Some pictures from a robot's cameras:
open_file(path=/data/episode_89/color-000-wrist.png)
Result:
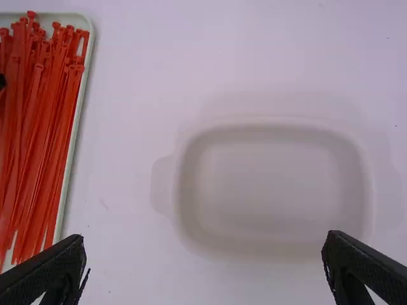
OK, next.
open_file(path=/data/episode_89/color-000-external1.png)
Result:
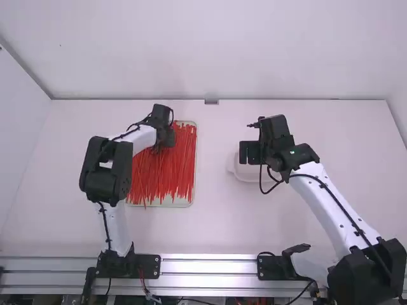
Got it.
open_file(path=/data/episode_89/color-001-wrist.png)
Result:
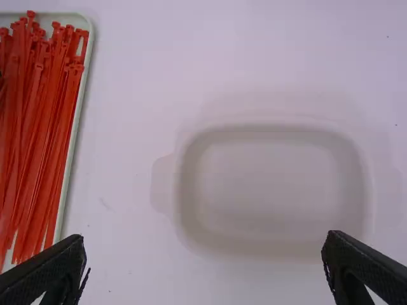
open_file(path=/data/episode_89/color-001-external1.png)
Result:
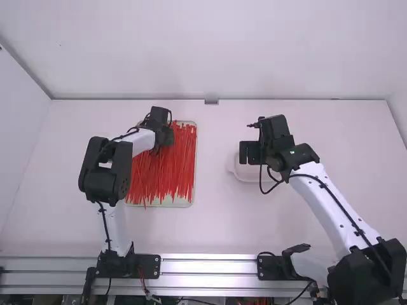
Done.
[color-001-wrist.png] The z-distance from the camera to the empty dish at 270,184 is 28.3 cm.
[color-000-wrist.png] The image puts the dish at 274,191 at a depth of 28.1 cm.
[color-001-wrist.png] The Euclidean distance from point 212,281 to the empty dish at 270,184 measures 12.7 cm.
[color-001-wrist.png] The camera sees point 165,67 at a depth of 32.2 cm.
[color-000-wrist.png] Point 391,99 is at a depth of 28.1 cm.
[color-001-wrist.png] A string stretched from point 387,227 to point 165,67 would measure 31.6 cm.
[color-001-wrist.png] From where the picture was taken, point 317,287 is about 26.4 cm away.
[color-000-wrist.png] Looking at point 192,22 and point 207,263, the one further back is point 192,22.
